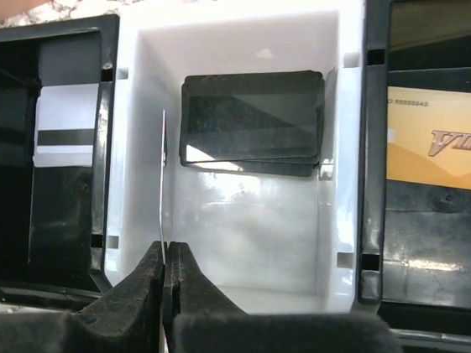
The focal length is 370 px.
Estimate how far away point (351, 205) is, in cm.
15.5
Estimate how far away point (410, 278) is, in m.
0.215
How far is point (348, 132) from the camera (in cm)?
15.8
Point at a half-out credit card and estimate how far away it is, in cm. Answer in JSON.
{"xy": [462, 136], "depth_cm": 20.9}
